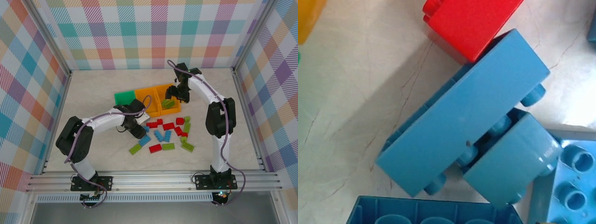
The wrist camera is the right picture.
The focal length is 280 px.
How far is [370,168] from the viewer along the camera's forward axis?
0.407ft

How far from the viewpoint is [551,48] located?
123 mm

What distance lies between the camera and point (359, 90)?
4.69 inches

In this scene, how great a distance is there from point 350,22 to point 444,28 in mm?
48

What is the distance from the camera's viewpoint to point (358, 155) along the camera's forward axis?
0.403ft

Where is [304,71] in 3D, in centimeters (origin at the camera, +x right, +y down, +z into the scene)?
(-6.0, -1.7, 11.6)

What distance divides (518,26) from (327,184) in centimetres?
11.0

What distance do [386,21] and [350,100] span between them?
36 mm

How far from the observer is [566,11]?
0.12 m

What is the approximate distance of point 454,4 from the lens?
0.09m

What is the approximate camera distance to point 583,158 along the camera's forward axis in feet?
0.36

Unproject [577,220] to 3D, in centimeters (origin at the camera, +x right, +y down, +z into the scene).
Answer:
(5.5, 4.5, 11.4)

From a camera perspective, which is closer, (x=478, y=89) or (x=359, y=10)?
(x=478, y=89)

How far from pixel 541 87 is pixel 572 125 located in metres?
0.04

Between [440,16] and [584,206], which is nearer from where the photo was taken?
[440,16]

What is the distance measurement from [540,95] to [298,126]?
0.10 metres

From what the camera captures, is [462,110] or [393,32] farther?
[393,32]

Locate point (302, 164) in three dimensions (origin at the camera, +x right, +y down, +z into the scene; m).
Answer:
(-0.065, 0.024, 0.121)

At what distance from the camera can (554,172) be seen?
11.2 centimetres

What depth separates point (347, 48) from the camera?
0.12 meters
